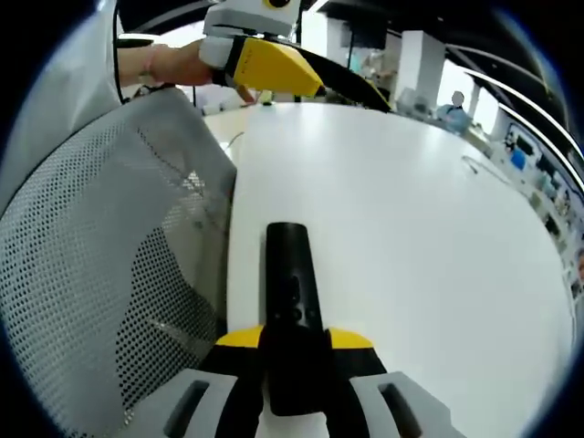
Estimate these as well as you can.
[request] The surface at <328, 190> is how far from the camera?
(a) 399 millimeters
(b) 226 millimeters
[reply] b
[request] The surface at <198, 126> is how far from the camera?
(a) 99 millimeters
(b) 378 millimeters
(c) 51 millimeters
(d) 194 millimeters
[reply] d
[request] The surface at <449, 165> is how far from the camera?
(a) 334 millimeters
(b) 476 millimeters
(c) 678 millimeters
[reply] a
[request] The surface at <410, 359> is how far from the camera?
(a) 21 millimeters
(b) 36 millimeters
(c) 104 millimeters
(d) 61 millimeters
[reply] c
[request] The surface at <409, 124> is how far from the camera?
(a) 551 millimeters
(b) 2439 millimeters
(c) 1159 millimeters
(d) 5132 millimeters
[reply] a
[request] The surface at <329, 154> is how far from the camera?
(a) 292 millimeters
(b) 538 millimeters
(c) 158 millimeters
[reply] a
